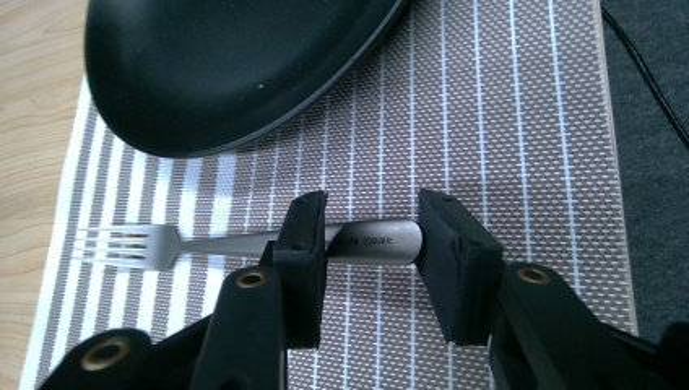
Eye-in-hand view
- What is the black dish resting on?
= The black dish is on the striped placemat.
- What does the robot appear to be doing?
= Picking up or placing a fork
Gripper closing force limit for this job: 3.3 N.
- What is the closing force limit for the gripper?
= 3.3 N
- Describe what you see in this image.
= A black two-fingered gripper is positioned around the handle of a metal fork on a striped, woven placemat. A round black dish is partly visible at the top. Light wood shows on the left, and a dark grey surface with a black cable is on the right.
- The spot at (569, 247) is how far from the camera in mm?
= 111
